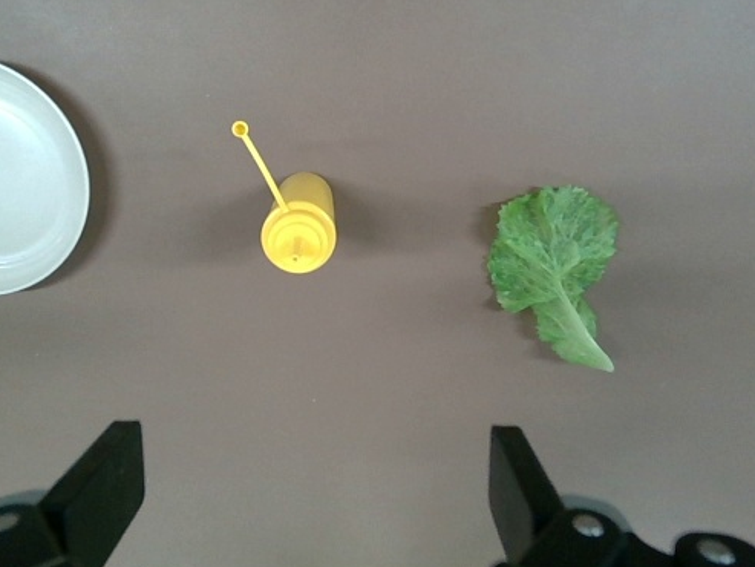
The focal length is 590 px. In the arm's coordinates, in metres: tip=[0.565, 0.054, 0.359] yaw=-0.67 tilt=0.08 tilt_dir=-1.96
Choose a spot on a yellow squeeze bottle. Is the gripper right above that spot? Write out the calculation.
Yellow squeeze bottle: pixel (300, 224)
Going straight down, the gripper lands at: (332, 252)
Error right in the picture ≈ -0.019 m
Error up in the picture ≈ 0.019 m
Picture right, in the arm's axes = (cos(yaw), sin(yaw)) = (cos(-0.67), sin(-0.67)) = (0.784, -0.621)
Picture up, in the arm's axes = (-sin(yaw), cos(yaw)) = (0.621, 0.784)
Move = error right × picture right + error up × picture up = -0.019 × (0.784, -0.621) + 0.019 × (0.621, 0.784) = (-0.003, 0.027) m
New position = tip + move = (0.565, 0.054) + (-0.003, 0.027) = (0.562, 0.081) m
Length of the move = √((-0.003)² + 0.027²) = 0.027 m
Lined up (within 0.02 m)? 0.027 ≥ 0.02, so no
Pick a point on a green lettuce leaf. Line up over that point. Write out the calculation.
Green lettuce leaf: pixel (552, 250)
Going straight down, the gripper lands at: (332, 252)
Error right in the picture ≈ 0.186 m
Error up in the picture ≈ -0.034 m
Picture right, in the arm's axes = (cos(yaw), sin(yaw)) = (cos(-0.67), sin(-0.67)) = (0.784, -0.621)
Picture up, in the arm's axes = (-sin(yaw), cos(yaw)) = (0.621, 0.784)
Move = error right × picture right + error up × picture up = 0.186 × (0.784, -0.621) + (-0.034) × (0.621, 0.784) = (0.125, -0.142) m
New position = tip + move = (0.565, 0.054) + (0.125, -0.142) = (0.690, -0.088) m
Length of the move = √(0.125² + (-0.142)²) = 0.189 m
Already lined up (within 0.02 m)? 0.189 ≥ 0.02, so no
